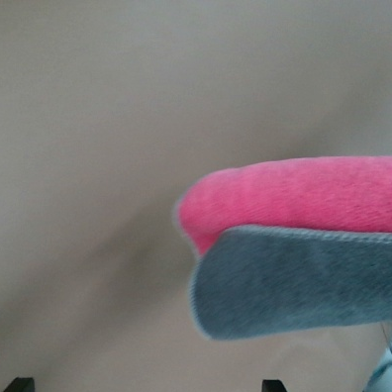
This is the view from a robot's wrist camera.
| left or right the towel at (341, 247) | right |
